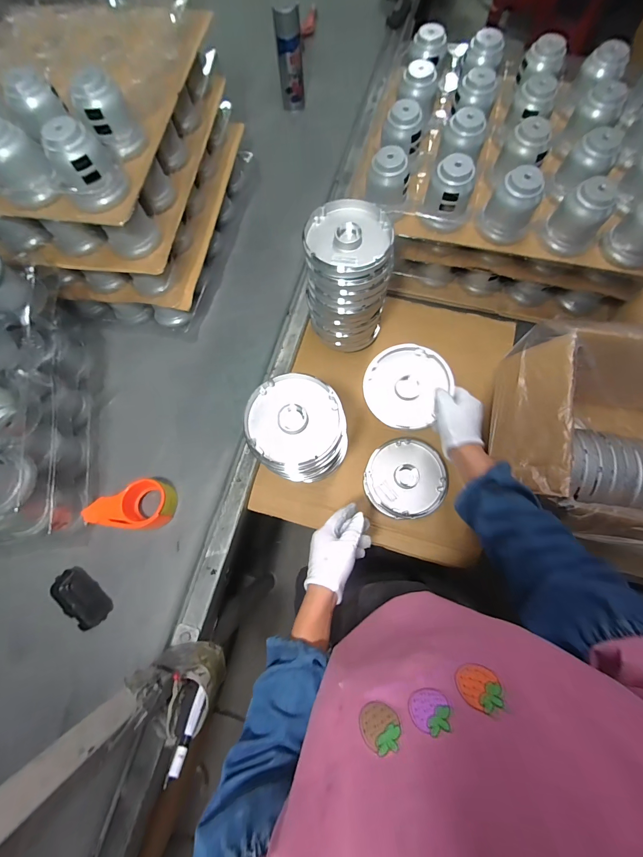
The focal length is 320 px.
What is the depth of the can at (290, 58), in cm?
84.5
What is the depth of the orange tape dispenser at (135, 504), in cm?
60.8
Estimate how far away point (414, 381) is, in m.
0.533
